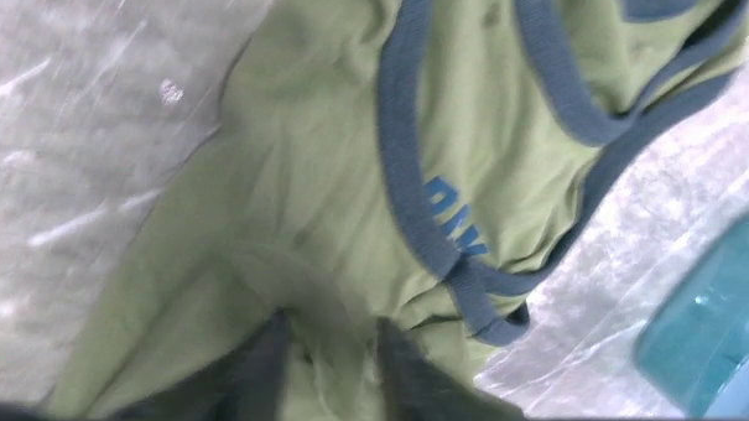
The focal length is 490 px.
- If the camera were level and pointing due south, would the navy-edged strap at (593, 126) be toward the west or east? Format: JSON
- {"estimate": "west"}
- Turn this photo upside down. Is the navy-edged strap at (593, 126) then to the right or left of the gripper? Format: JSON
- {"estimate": "left"}
